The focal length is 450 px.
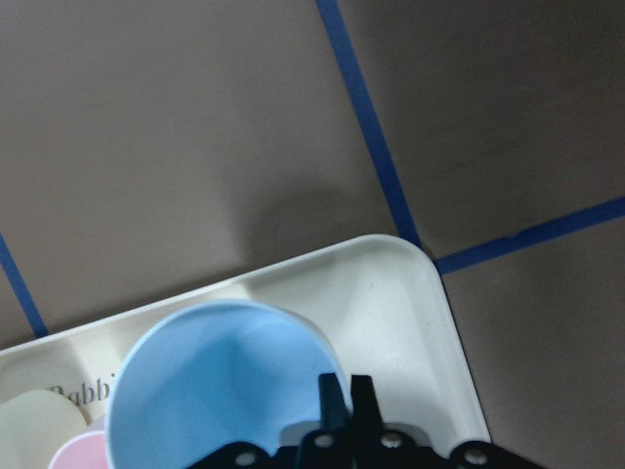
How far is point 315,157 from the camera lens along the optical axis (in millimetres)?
249

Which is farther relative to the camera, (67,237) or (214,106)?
(67,237)

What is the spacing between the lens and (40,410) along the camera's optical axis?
11.30 inches

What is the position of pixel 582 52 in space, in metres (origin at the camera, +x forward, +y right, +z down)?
(0.224, 0.133, -0.091)

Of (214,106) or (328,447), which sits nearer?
(328,447)

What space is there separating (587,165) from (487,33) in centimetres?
8.5

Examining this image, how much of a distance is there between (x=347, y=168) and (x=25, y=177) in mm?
193

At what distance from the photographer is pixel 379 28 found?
0.233 meters

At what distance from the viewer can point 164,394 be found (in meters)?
0.177

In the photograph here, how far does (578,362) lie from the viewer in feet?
0.840

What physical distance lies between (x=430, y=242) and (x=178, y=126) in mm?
156

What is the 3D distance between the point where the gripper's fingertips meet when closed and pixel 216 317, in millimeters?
67

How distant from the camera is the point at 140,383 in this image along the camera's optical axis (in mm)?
165

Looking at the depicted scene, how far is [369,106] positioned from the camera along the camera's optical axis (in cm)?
24.1

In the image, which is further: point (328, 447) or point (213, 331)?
point (213, 331)

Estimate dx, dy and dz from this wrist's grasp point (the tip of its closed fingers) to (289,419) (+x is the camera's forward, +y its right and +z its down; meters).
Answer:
(0.062, -0.025, 0.033)

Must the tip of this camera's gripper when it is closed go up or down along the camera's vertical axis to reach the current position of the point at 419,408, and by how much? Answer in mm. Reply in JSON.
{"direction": "down", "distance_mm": 46}

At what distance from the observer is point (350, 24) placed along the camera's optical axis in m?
0.234

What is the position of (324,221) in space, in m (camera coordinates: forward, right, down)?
(0.256, 0.005, -0.007)

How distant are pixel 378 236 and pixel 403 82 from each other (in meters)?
0.082

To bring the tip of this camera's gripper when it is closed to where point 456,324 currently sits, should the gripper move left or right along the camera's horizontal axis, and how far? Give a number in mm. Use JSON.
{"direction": "right", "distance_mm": 69}

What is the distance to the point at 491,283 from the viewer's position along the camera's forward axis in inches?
9.95

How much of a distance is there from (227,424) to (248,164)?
0.135 m

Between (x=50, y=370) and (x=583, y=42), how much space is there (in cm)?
36.2

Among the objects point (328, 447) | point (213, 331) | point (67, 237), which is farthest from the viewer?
point (67, 237)

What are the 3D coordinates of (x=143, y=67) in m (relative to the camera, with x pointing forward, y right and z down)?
(0.250, -0.096, -0.092)

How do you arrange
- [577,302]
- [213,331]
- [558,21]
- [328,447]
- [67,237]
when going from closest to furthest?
1. [328,447]
2. [213,331]
3. [558,21]
4. [577,302]
5. [67,237]
